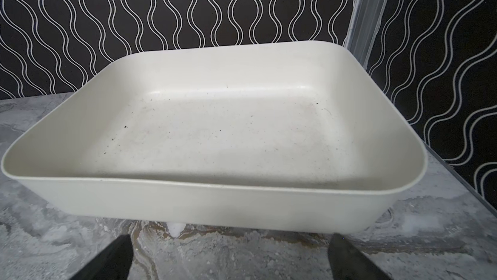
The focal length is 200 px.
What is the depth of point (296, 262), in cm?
16.9
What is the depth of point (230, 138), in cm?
28.5
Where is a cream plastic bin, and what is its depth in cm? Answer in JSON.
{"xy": [262, 135], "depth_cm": 28.4}
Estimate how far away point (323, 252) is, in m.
0.172
